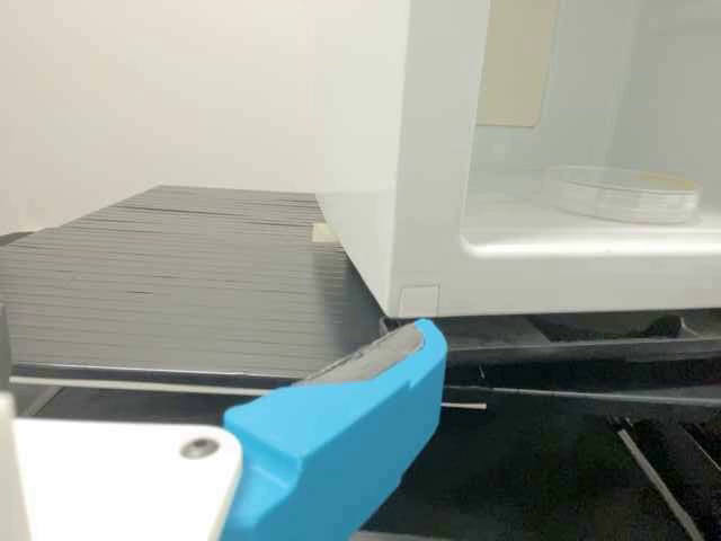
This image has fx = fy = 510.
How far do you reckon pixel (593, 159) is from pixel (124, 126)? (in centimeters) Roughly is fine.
approximately 80 centimeters
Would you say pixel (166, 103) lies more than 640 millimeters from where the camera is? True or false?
true
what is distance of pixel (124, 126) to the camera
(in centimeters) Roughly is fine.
approximately 93 centimeters
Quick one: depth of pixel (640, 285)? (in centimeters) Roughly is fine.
approximately 25 centimeters
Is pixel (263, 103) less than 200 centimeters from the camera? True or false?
true
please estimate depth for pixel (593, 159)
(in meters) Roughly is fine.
approximately 0.53 meters
